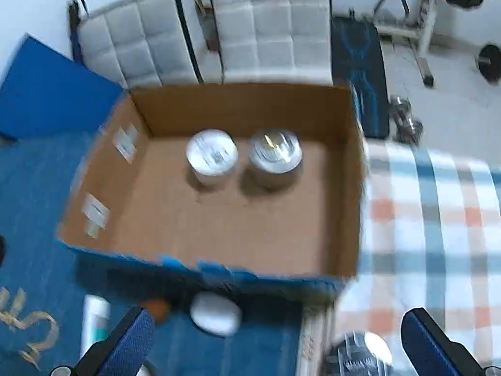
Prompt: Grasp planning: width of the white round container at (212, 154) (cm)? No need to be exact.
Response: Around 7 cm.

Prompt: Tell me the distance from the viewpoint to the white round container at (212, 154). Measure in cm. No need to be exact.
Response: Around 39 cm.

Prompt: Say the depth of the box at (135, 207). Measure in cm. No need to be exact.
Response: Around 41 cm.

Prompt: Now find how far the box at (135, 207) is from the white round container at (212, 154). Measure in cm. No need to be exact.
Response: Around 14 cm.

